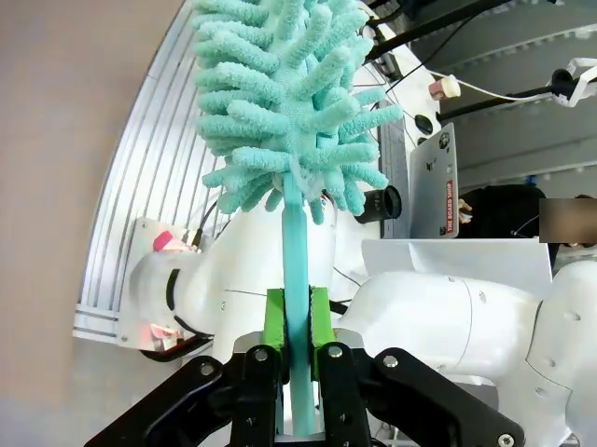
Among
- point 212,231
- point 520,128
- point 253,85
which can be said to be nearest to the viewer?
point 253,85

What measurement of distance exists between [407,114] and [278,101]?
43.34 inches

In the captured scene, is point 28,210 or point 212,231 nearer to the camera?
point 28,210

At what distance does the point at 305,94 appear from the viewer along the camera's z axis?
112 mm

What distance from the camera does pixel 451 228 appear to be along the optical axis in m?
0.818

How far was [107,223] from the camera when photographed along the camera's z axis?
21.43 inches

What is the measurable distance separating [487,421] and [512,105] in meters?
3.019

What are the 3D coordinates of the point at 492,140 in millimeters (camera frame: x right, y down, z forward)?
(1604, -735, 2436)

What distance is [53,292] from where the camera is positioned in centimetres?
35.6

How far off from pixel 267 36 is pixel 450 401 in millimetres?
137

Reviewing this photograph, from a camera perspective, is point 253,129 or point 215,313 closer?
point 253,129

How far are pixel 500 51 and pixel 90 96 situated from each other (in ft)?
10.487

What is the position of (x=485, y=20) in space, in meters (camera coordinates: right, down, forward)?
(1.795, -2.010, 2.463)

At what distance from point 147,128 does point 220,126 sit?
1.885 feet

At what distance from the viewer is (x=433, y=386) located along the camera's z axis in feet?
0.288

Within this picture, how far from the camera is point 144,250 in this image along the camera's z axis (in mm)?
578

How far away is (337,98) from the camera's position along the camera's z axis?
116mm

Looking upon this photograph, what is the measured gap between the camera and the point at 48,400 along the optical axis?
0.321 m

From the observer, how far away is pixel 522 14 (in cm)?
217.7

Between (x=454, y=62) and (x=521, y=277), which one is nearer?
(x=521, y=277)

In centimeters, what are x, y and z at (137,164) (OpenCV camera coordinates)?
(-31.0, -12.3, 59.2)

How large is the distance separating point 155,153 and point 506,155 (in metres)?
2.638

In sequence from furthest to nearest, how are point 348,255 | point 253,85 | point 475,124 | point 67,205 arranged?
point 475,124
point 348,255
point 67,205
point 253,85
